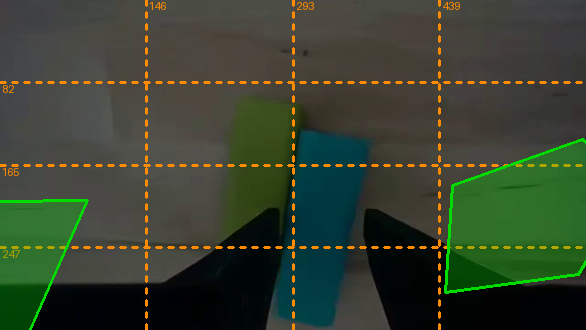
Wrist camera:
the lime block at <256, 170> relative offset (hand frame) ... Left 25 mm / up 15 mm / forward 9 mm.
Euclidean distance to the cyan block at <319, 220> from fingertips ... 2 mm.
